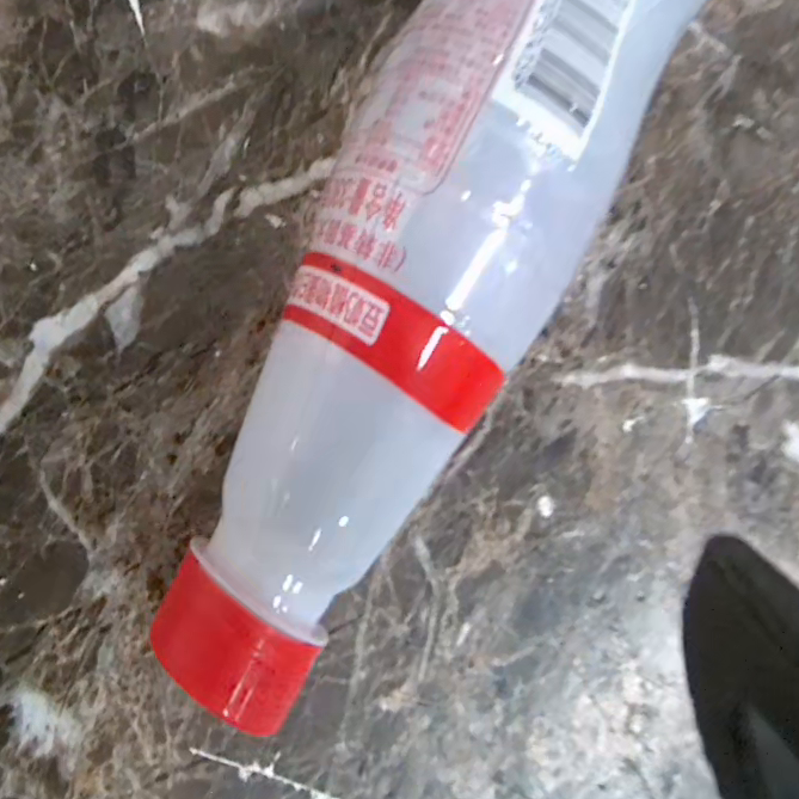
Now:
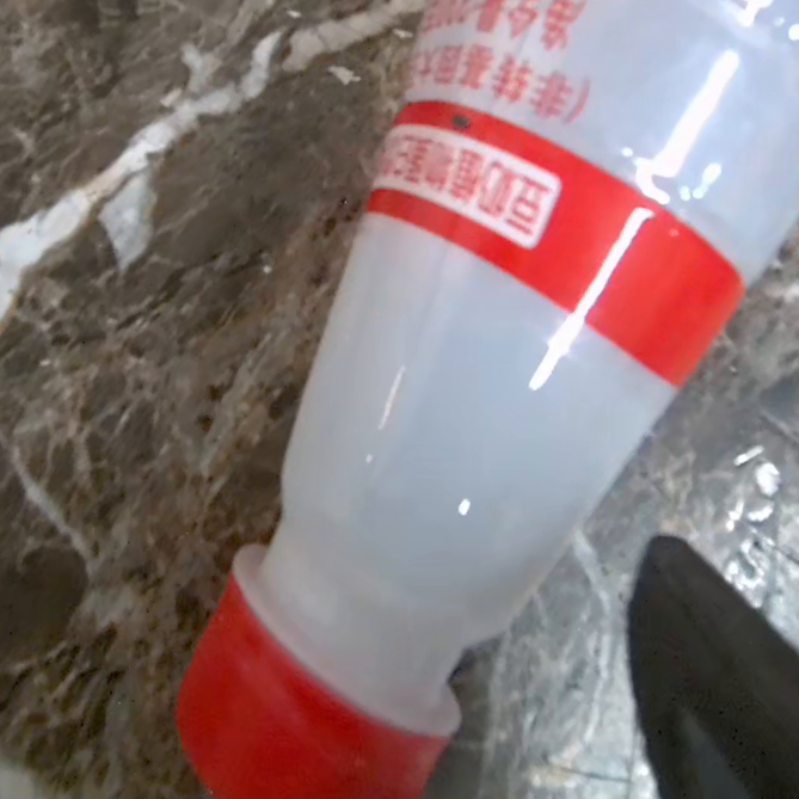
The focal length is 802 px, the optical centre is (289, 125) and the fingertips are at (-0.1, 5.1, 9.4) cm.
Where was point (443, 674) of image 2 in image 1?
[320, 611]
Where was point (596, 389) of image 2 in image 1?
[417, 440]
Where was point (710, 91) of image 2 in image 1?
[479, 258]
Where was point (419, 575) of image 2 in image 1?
[306, 556]
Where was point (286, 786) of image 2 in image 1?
[219, 674]
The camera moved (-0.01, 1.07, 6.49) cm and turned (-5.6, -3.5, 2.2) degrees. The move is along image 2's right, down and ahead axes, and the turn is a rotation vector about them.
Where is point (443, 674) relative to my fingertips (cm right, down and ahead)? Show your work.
In image 1: (320, 611)
Lens distortion: small
With the camera's turn undone = (320, 611) rotated by (5.6, 3.5, -2.2) degrees = (383, 509)
Shift in y = 509 - 674 = -165 px
Pixels from centre = 509 - 125 = 384 px
Depth = (focal length * move down - pixels from centre * move ahead) / shift = (802 * 1.07 - 384 * 6.49) / (-165) = (858.14 - 2492.16) / (-165) = -1634.02 / (-165) = 9.9 cm
Right of the camera ≈ 1.9 cm
Down from the camera ≈ 6.3 cm
From the fingertips = (right, down, depth) - fingertips = (1.9, 6.3, 9.9) - (-0.1, 5.1, 9.4) = (2.0, 1.2, 0.5) cm
Between the fingers? maybe
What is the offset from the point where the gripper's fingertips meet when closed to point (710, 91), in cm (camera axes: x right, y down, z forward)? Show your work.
In image 1: (479, 258)
Lens distortion: small
With the camera's turn undone = (479, 258) rotated by (5.6, 3.5, -2.2) degrees = (533, 172)
Shift in x = 533 - 710 = -177 px
Pixels from centre = 533 - 289 = 244 px
Depth = (focal length * move right - pixels from centre * move ahead) / shift = (802 * (-0.01) - 244 * 6.49) / (-177) = (-8.02 - 1583.56) / (-177) = -1591.58 / (-177) = 9.0 cm
Right of the camera = (x - centre x) * depth / focal length = (710 - 289) * 9.0 / 802 = 4.7 cm
Down from the camera = (y - centre y) * depth / focal length = (91 - 125) * 9.0 / 802 = -0.4 cm
From the fingertips = (right, down, depth) - fingertips = (4.7, -0.4, 9.0) - (-0.1, 5.1, 9.4) = (4.8, -5.5, -0.4) cm
Between the fingers? no
